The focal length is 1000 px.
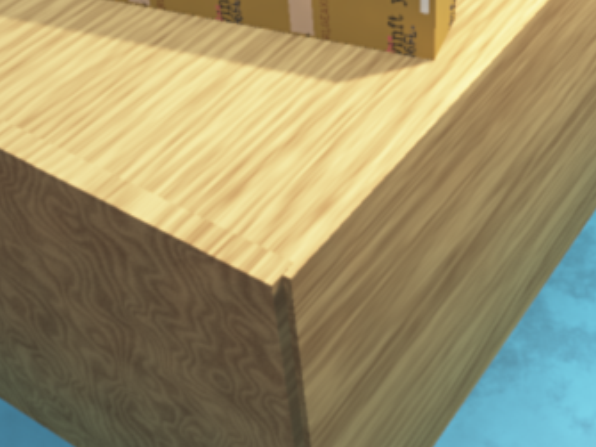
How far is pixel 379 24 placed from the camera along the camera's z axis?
0.441m

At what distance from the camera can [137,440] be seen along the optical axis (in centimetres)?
55.2

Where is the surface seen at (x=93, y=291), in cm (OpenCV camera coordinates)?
(-9.2, 3.0, 45.8)

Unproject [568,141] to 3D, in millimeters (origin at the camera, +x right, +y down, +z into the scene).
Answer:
(166, -50, 599)

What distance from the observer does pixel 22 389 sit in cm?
61.9

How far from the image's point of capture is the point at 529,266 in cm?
63.5

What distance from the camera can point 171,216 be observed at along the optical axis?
1.266ft

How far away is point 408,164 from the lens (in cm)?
40.8

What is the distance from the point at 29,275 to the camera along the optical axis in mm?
493

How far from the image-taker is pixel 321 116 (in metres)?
0.422

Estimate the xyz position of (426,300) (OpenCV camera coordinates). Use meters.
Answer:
(0.064, 0.038, 0.492)

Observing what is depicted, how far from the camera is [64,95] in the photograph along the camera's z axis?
445 mm
